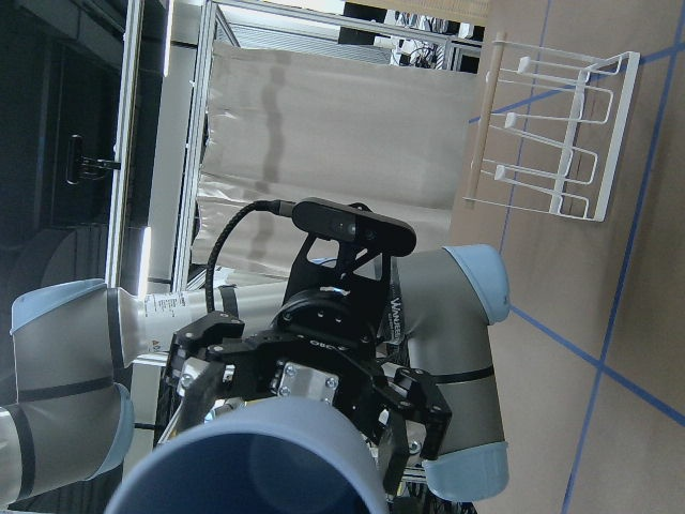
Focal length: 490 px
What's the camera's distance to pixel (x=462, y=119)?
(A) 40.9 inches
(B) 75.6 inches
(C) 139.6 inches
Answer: B
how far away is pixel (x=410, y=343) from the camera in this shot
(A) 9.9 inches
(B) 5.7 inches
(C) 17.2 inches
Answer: C
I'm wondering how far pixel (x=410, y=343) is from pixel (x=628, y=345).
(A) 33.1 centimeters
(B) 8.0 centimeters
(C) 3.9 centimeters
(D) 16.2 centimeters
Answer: A
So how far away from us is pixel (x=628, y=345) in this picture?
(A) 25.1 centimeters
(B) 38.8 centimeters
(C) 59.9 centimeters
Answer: C
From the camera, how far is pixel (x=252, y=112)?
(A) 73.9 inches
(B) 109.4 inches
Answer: A
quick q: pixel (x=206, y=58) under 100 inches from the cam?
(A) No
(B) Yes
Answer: B
